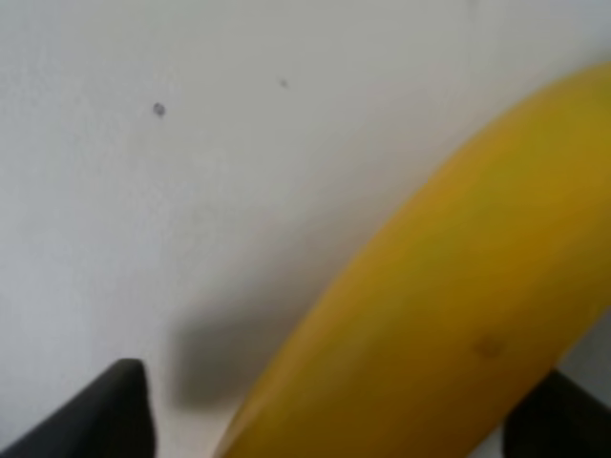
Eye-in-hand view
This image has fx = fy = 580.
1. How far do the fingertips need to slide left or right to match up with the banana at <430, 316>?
1.8 centimeters right
